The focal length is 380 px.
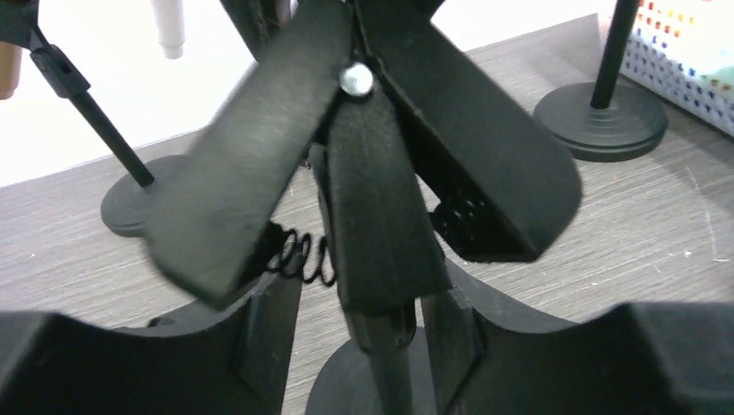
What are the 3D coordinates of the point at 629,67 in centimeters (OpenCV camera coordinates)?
(27.3, -14.8, 38.4)

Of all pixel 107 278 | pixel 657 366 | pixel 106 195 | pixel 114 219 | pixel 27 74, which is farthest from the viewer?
pixel 27 74

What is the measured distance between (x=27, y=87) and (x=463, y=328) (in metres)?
0.586

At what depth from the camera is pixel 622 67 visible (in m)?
0.393

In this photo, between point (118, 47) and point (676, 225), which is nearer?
point (676, 225)

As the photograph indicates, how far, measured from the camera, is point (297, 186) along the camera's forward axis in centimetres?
37.7

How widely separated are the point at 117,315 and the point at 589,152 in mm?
422

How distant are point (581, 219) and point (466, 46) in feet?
1.103

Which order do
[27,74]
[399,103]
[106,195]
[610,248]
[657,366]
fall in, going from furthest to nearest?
[27,74]
[106,195]
[610,248]
[399,103]
[657,366]

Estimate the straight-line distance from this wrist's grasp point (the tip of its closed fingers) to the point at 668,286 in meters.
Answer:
0.220

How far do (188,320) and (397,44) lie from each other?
0.216 feet

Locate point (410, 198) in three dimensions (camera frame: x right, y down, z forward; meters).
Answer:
(0.007, -0.002, 0.063)

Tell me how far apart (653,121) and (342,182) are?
374mm

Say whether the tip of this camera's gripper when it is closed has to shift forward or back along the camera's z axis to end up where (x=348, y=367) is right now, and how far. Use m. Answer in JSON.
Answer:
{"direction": "forward", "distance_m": 0.086}

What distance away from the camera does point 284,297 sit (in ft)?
0.385

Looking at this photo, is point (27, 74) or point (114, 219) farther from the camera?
point (27, 74)

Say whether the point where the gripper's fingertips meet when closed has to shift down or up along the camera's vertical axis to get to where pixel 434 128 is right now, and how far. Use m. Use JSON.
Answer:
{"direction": "up", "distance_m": 0.031}

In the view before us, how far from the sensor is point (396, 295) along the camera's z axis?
0.208 ft

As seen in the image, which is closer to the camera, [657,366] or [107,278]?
[657,366]

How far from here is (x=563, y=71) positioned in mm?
435

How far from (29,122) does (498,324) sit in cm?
61.9

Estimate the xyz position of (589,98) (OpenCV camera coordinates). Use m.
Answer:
(0.216, -0.107, 0.359)

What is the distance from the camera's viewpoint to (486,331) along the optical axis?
0.230 ft

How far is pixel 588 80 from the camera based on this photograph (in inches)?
16.30

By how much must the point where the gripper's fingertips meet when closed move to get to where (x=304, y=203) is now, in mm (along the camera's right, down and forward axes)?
(-57, -24, 208)

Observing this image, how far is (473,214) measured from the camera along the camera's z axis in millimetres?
64

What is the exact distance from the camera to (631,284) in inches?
9.62
